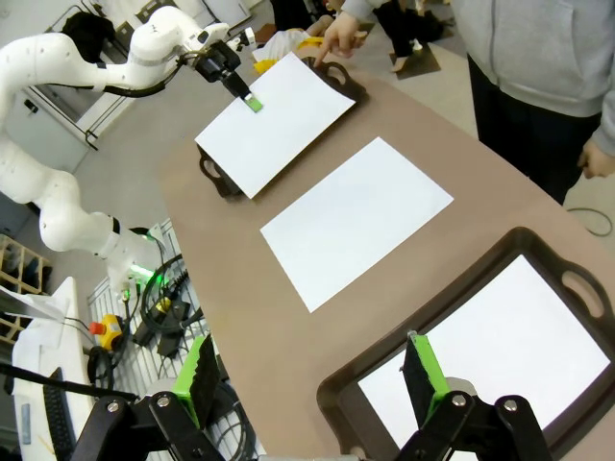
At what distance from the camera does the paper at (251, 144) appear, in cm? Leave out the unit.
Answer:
71.9
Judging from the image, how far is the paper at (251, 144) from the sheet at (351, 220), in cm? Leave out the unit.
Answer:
29.1
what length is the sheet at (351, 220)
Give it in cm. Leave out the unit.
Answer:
29.4
